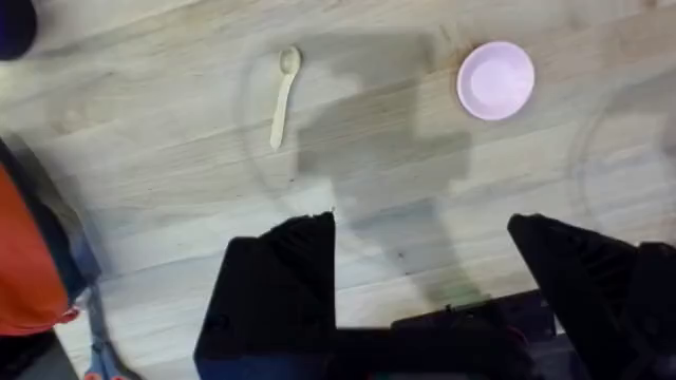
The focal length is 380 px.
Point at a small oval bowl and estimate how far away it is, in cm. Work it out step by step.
Location: (496, 81)
Edge pixels: (495, 41), (495, 119)
Size in the image = 119 - 41 = 78 px
Actual size ≈ 8.0 cm
Depth = focal length × actual size / size in the image = 380 × 8.0 / 78 = 39.0 cm
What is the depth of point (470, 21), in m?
0.402
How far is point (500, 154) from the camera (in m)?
0.437
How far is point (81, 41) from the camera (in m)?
0.423
